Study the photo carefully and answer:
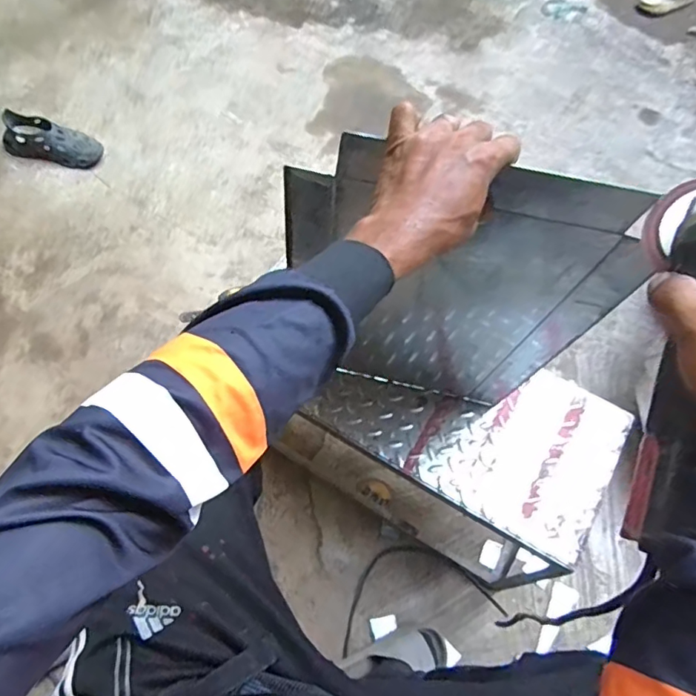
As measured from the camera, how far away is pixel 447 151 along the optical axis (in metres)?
0.407

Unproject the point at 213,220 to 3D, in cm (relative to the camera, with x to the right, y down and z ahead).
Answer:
(-38.4, -35.2, 145.7)

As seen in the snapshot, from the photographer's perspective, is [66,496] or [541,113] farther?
[541,113]

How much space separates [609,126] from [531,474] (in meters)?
1.414

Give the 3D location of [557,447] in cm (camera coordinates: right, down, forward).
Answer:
(33.6, 16.6, 87.2)

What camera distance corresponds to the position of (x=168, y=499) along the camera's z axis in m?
0.258

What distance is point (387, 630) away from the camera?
3.167 ft

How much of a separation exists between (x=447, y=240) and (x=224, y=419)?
0.215 m

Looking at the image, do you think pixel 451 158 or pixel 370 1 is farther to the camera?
pixel 370 1

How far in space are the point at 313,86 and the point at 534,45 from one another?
2.696 feet

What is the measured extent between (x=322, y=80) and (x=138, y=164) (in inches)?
27.32

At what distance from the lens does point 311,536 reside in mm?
1034

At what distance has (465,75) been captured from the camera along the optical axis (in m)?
1.889

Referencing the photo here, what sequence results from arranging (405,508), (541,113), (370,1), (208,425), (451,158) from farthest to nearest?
(370,1)
(541,113)
(405,508)
(451,158)
(208,425)

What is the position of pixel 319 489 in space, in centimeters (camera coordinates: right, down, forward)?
(-6.5, 30.4, 108.0)

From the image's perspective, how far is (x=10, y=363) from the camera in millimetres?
1140

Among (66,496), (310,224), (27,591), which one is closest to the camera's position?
(27,591)

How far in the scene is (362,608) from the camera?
97.9 centimetres

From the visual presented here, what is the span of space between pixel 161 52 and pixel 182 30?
13.5 centimetres

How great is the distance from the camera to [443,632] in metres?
0.993

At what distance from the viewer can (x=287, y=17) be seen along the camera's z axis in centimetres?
196.6

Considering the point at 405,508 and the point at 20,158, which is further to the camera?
the point at 20,158

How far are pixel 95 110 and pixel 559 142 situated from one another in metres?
1.451
